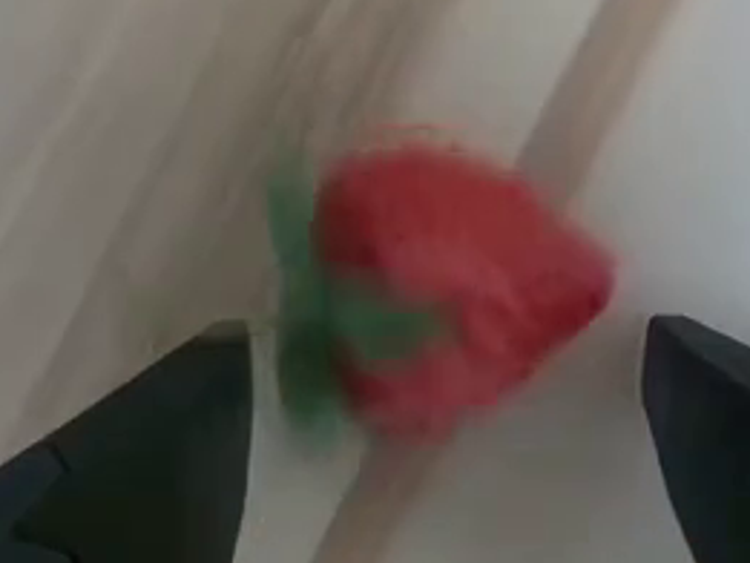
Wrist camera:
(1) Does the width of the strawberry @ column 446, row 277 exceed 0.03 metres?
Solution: Yep.
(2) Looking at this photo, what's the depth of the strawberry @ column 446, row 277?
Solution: 4.1 inches.
